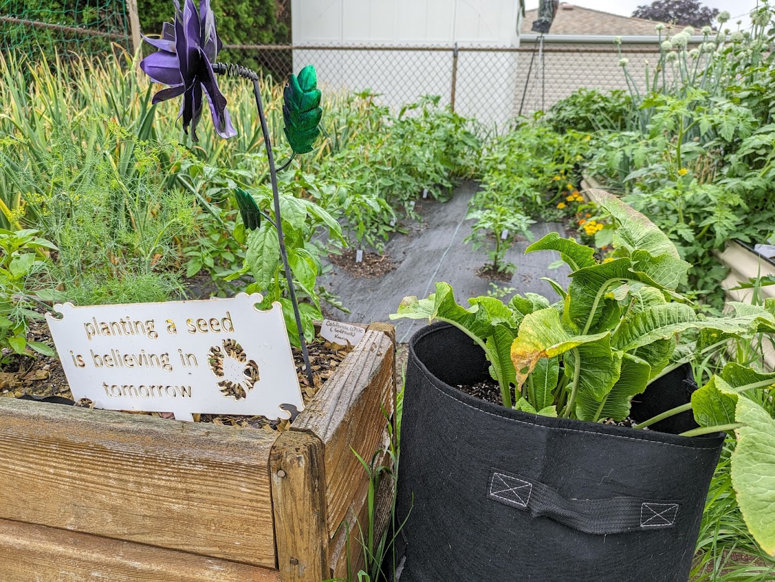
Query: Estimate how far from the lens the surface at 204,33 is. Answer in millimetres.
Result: 758 millimetres
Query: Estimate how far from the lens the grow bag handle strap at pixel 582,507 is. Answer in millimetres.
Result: 726 millimetres
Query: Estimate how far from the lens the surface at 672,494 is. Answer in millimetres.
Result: 727 millimetres
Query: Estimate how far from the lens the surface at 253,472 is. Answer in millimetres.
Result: 784 millimetres
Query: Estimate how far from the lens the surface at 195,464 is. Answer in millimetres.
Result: 806 millimetres
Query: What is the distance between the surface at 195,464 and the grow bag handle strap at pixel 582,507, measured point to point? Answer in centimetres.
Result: 43.5 centimetres
